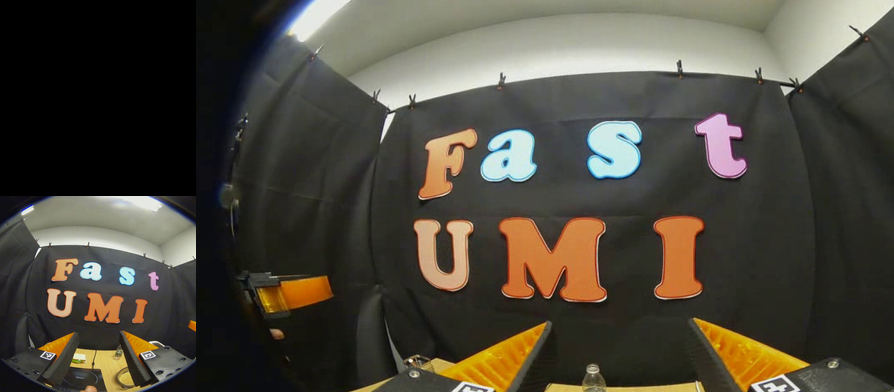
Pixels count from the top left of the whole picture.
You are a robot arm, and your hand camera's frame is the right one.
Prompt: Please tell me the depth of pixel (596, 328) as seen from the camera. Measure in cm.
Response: 73 centimetres

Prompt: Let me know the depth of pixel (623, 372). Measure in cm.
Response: 67 centimetres

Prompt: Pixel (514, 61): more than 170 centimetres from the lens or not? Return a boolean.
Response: true

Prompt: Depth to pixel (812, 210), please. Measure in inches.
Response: 24 inches

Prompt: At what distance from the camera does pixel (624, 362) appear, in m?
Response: 0.68 metres

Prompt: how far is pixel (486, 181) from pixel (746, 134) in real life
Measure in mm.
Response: 966 millimetres

